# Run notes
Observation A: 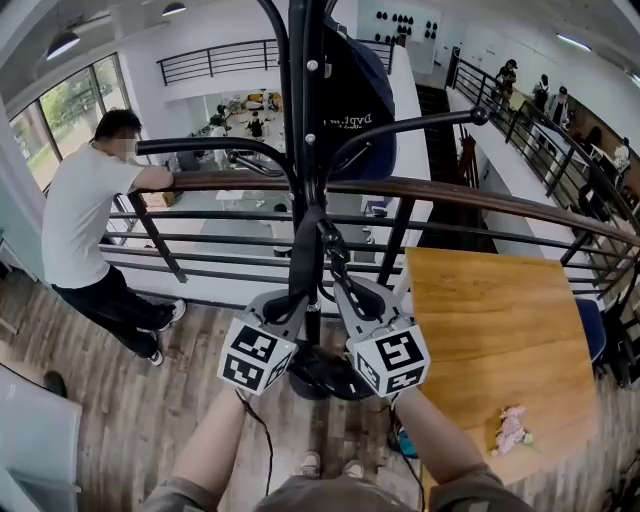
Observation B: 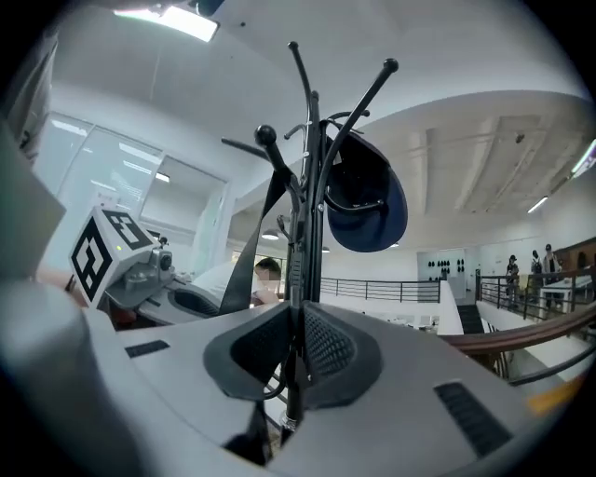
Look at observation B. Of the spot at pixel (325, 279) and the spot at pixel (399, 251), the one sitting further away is the spot at pixel (325, 279).
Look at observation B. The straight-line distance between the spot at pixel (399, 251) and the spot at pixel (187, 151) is 6.71 meters.
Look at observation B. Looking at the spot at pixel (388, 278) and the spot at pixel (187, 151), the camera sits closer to the spot at pixel (187, 151).
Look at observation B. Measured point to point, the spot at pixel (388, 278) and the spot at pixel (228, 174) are 6.06 meters apart.
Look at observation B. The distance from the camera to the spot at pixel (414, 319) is 3.90 meters.
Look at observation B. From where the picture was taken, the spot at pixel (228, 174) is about 1.77 meters away.
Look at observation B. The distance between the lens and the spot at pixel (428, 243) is 4.06 meters.
